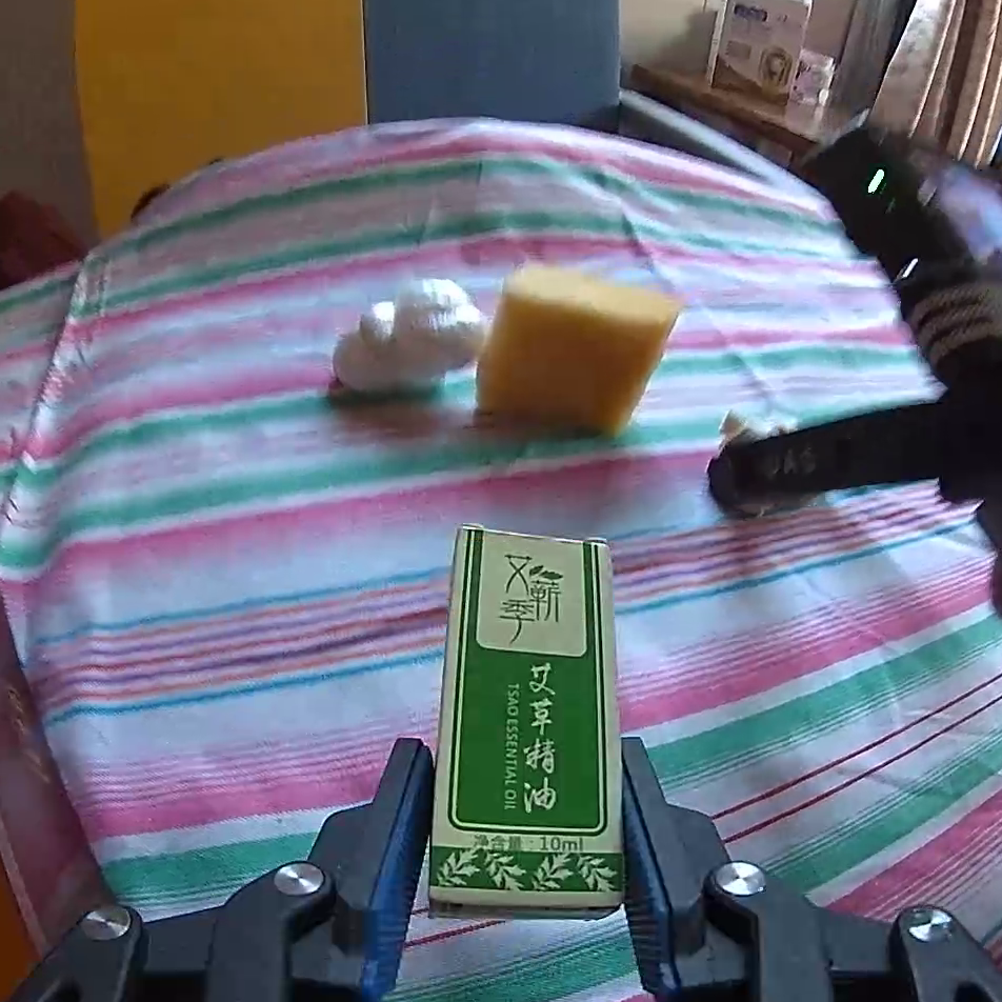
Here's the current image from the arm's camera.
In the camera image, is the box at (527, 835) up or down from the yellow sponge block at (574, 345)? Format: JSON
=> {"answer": "down"}
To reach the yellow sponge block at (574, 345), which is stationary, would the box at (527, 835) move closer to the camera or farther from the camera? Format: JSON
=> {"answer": "farther"}
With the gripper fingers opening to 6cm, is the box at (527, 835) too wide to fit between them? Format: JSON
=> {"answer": false}
